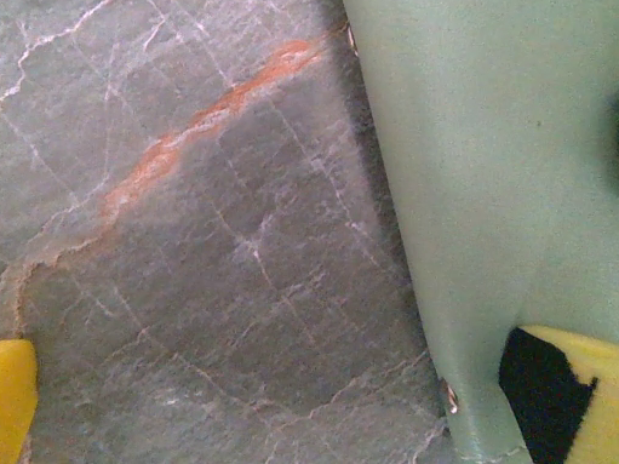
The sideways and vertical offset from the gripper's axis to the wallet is 3.7 centimetres right and 6.4 centimetres up.
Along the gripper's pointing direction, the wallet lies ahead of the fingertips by 1.3 centimetres.
